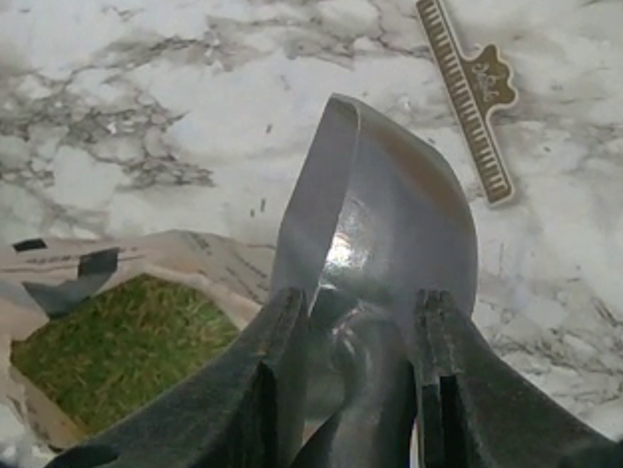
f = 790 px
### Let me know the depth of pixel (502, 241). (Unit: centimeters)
47.2 centimeters

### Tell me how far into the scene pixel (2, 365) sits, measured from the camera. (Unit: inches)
10.7 inches

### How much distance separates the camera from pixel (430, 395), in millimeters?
95 millimeters

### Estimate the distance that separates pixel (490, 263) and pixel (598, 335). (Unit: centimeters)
7.6 centimeters

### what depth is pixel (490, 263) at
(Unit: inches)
18.6 inches

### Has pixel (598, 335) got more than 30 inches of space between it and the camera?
no

